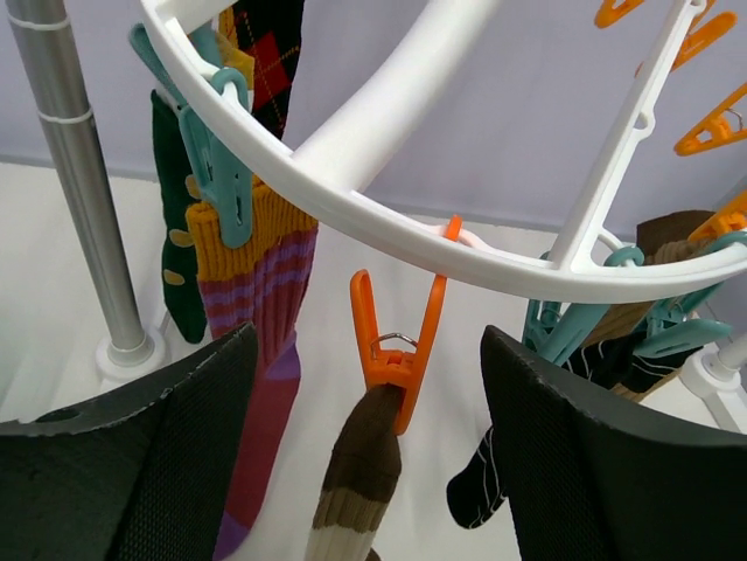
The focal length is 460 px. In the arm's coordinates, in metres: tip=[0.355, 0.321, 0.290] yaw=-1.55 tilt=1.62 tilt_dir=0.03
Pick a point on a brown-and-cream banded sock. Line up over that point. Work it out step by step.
Brown-and-cream banded sock: pixel (364, 469)
Where the gripper would land: (366, 335)
Gap right in the picture: about 0.002 m
Gap up in the picture: about -0.037 m
Picture right, in the arm's axes = (cos(yaw), sin(yaw)) = (cos(-1.55), sin(-1.55)) = (0.021, -1.000)
Picture up, in the arm's axes = (-sin(yaw), cos(yaw)) = (1.000, 0.021)
Move = gap right * picture right + gap up * picture up = 0.002 * (0.021, -1.000) + (-0.037) * (1.000, 0.021) = (-0.037, -0.003) m
Goal = tip + move = (0.355, 0.321) + (-0.037, -0.003) = (0.318, 0.318) m
Distance to move = sqrt((-0.037)^2 + (-0.003)^2) = 0.037 m
Lined up before the move (within 0.02 m)? 0.037 >= 0.02, so no
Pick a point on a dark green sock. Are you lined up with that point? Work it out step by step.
Dark green sock: pixel (176, 258)
Where the gripper would land: (366, 335)
Gap right in the picture: about -0.119 m
Gap up in the picture: about 0.142 m
Picture right, in the arm's axes = (cos(yaw), sin(yaw)) = (cos(-1.55), sin(-1.55)) = (0.021, -1.000)
Picture up, in the arm's axes = (-sin(yaw), cos(yaw)) = (1.000, 0.021)
Move = gap right * picture right + gap up * picture up = -0.119 * (0.021, -1.000) + 0.142 * (1.000, 0.021) = (0.140, 0.122) m
Goal = tip + move = (0.355, 0.321) + (0.140, 0.122) = (0.495, 0.443) m
Distance to move = sqrt(0.140^2 + 0.122^2) = 0.186 m
Lined up (within 0.02 m)? 0.186 >= 0.02, so no
